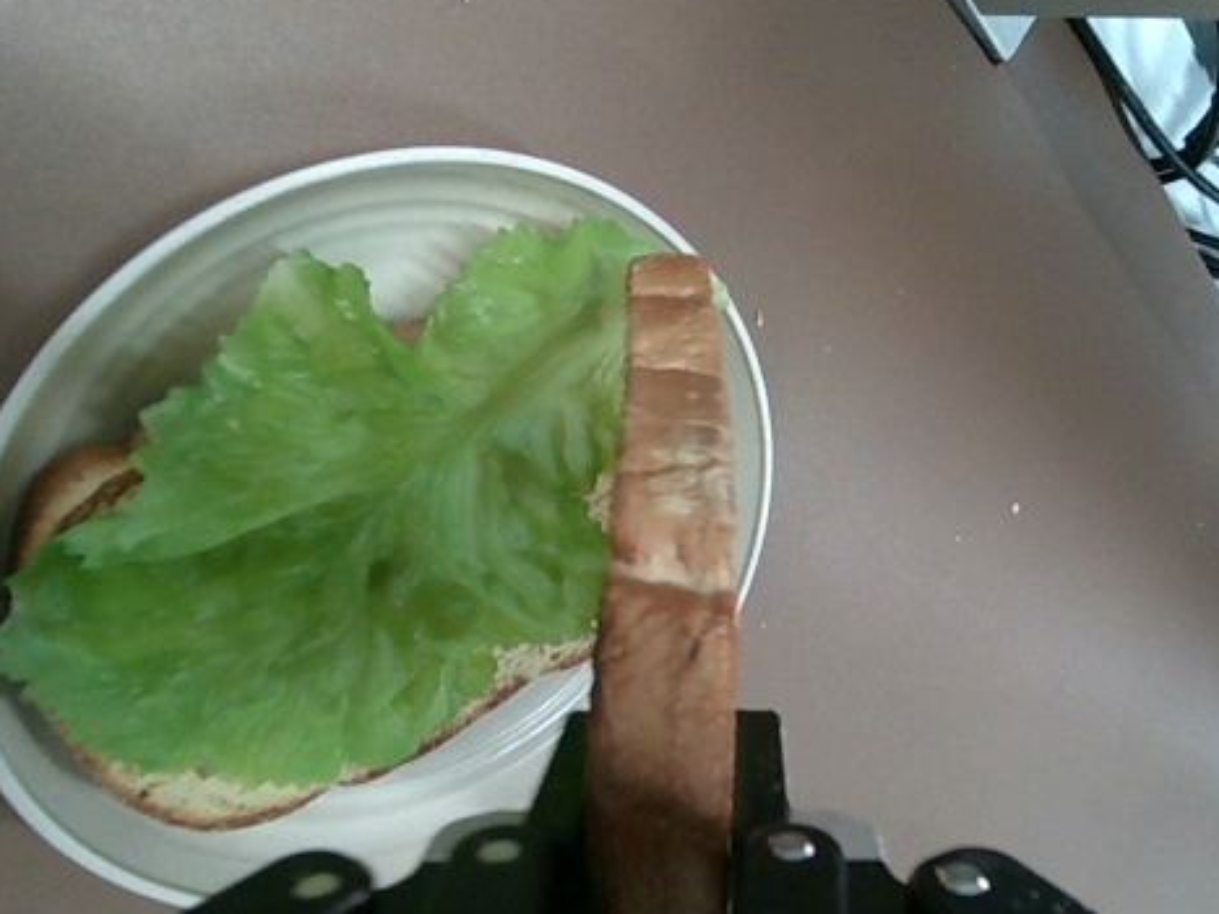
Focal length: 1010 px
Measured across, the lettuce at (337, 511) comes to 0.091 meters.
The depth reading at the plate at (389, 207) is 0.230 meters.
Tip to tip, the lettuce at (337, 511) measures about 0.155 meters.
